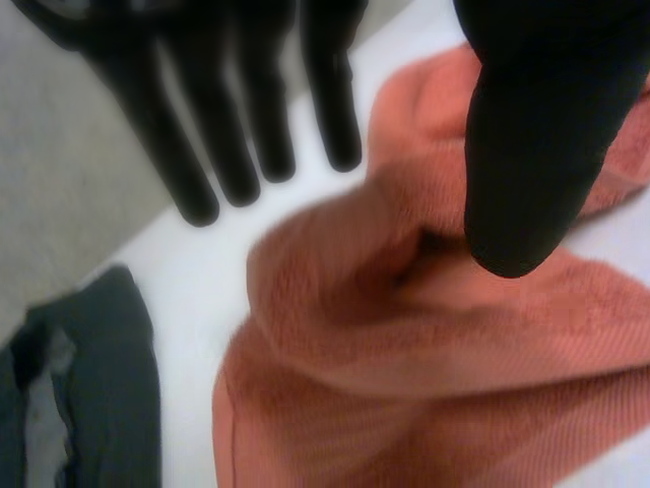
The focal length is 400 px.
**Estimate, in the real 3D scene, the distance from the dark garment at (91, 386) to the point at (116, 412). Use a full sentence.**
The segment joining the dark garment at (91, 386) and the point at (116, 412) has a length of 49 mm.

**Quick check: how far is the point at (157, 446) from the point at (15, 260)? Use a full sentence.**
Between the point at (157, 446) and the point at (15, 260), the distance is 422 mm.

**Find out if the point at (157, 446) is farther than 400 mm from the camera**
no

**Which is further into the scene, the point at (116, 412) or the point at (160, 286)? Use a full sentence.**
Of the point at (116, 412) and the point at (160, 286), the one sitting further away is the point at (160, 286).

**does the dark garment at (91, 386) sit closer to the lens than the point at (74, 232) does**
yes

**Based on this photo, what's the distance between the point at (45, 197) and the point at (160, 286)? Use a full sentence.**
The Euclidean distance from the point at (45, 197) to the point at (160, 286) measures 239 mm.

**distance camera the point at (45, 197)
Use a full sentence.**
Seen from the camera, the point at (45, 197) lies at a depth of 523 mm.

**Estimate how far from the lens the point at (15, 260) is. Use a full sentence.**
The camera sees the point at (15, 260) at a depth of 518 mm.

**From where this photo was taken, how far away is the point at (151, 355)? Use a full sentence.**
The range from the camera to the point at (151, 355) is 322 mm.

